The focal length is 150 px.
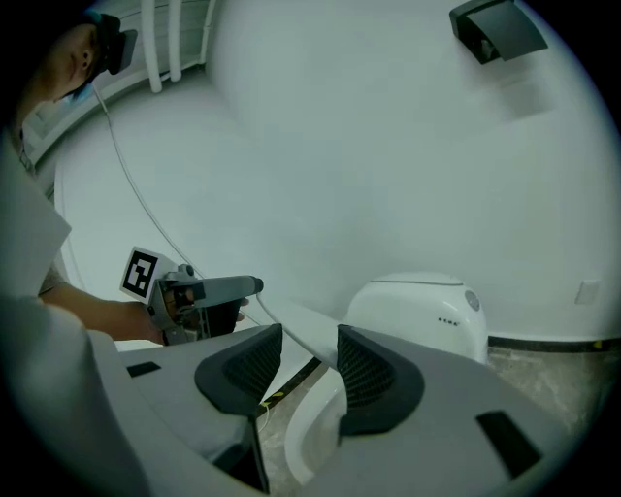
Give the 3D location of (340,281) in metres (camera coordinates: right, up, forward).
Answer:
(0.223, -0.244, 1.056)

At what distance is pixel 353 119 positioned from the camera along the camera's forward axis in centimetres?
38.6

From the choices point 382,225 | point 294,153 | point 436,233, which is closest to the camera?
point 436,233

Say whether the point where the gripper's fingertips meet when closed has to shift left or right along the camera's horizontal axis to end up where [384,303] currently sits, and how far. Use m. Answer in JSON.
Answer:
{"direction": "right", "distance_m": 0.205}

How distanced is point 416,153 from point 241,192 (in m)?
0.878

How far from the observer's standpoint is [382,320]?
0.374 metres

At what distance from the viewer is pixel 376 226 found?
58.9 cm

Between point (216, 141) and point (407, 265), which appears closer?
point (407, 265)

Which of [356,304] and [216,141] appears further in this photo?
[216,141]

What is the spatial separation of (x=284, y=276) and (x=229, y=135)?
3.446 ft

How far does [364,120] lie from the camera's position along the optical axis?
36.5 centimetres

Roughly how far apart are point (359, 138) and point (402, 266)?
0.549 metres

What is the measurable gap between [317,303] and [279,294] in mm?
275

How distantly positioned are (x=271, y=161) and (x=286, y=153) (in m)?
0.206

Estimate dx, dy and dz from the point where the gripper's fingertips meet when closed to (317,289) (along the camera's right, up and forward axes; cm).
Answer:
(6.0, -23.1, 86.7)

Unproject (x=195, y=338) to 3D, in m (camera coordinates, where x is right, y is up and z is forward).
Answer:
(-0.156, -0.124, 0.151)

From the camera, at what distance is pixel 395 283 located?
1.102 ft

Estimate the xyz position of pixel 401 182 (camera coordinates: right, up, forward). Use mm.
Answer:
(299, 213, 411)

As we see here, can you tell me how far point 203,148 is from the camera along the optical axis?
0.715 m

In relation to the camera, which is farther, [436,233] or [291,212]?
[291,212]

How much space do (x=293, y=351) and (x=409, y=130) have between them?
1.201 meters

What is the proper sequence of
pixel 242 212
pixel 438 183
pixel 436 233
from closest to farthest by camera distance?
pixel 438 183 → pixel 436 233 → pixel 242 212

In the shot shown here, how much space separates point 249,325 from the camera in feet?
2.452

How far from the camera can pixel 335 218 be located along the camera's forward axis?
75.4 cm

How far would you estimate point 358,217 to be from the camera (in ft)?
2.095

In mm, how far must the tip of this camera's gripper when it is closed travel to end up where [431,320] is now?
322

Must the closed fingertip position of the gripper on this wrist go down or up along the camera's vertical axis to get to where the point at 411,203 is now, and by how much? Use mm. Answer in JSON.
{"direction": "up", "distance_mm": 203}
